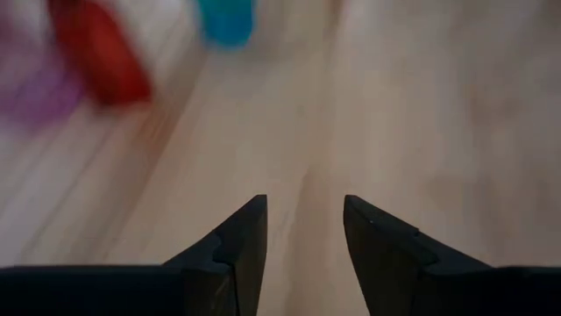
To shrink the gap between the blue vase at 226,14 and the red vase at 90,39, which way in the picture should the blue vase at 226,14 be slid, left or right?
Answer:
Left
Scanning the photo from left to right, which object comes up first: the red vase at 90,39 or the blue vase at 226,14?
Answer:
The red vase
